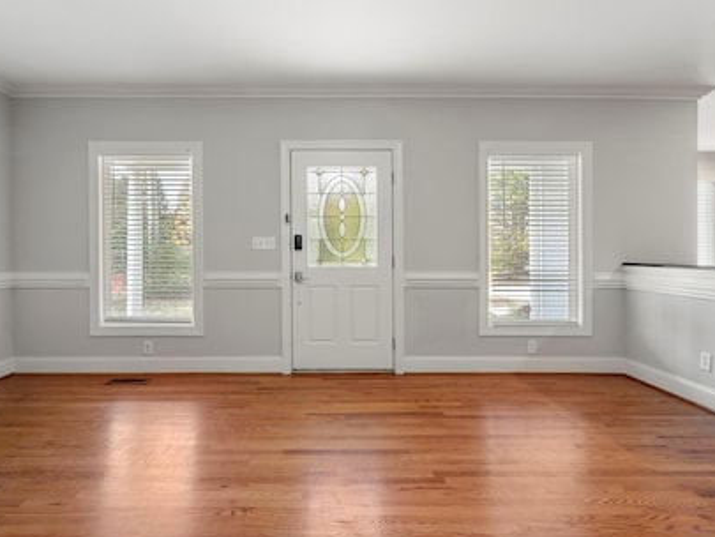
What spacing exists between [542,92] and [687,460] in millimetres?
3357

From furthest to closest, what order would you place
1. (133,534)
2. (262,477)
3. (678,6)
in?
1. (678,6)
2. (262,477)
3. (133,534)

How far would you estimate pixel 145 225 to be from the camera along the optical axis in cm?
504

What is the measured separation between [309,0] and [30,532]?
10.1ft

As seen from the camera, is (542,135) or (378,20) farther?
(542,135)

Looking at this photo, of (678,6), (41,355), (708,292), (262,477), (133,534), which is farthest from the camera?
(41,355)

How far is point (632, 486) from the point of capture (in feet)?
8.88

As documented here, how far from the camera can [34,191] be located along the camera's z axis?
4977mm

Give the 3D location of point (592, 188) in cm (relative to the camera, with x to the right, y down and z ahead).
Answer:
(221, -76, 516)

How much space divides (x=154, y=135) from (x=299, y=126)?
53.4 inches

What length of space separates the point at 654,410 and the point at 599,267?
1.58 metres

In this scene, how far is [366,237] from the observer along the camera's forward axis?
16.8 feet

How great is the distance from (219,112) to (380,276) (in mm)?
2149

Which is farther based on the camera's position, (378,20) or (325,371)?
(325,371)

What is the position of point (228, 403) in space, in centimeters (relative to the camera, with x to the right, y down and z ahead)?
(-98, 103, 413)

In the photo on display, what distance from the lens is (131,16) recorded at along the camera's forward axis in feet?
11.2

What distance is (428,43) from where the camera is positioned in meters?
3.93

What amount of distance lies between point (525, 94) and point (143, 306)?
4.09 metres

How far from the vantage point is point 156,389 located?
14.8ft

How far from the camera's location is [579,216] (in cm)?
518

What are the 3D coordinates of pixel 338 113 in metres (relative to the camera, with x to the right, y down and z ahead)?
(-0.18, -1.45, 5.06)

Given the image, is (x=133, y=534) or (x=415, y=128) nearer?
(x=133, y=534)

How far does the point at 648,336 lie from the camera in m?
4.86
